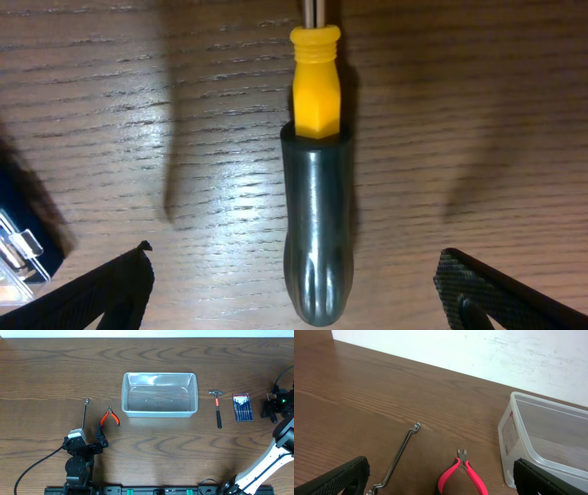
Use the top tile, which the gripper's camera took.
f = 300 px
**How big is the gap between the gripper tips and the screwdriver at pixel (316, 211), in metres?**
0.028 m

